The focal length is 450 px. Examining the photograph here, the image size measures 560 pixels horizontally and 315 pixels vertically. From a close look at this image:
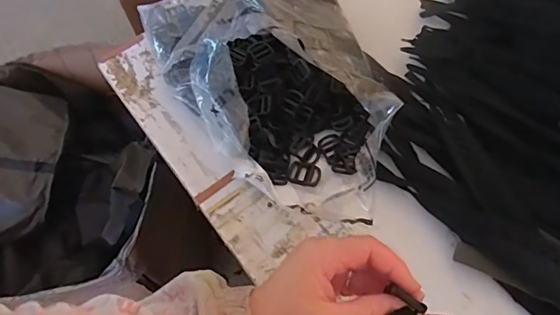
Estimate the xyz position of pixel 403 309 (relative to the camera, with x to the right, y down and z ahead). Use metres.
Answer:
(0.084, 0.102, 0.314)

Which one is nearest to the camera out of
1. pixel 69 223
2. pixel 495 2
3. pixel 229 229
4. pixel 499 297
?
pixel 499 297

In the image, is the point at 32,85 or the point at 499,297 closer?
the point at 499,297

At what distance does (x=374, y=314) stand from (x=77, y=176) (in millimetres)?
802

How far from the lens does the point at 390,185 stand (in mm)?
497

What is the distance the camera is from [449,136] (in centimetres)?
48.6

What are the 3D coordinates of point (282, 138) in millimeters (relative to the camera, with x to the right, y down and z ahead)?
(4, -24, 545)

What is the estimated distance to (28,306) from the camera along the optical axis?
34.2 centimetres

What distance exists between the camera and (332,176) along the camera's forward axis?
51.3cm

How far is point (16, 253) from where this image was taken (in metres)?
0.89

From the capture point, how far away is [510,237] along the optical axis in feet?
1.42

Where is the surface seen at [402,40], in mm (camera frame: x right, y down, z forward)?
(157, -150, 562)

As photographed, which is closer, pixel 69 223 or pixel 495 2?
pixel 495 2

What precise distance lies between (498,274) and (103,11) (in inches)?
59.73

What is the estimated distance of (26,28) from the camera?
5.545 feet

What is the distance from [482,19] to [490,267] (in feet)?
1.01

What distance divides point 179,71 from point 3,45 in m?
1.39

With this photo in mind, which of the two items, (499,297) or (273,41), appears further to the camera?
(273,41)

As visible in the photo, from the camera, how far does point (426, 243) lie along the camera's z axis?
467mm

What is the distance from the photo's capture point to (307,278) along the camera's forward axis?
312 mm

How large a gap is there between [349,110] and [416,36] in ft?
0.47

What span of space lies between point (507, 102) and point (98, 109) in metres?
0.86

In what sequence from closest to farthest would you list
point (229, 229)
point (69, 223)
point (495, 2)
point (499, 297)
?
1. point (499, 297)
2. point (229, 229)
3. point (495, 2)
4. point (69, 223)
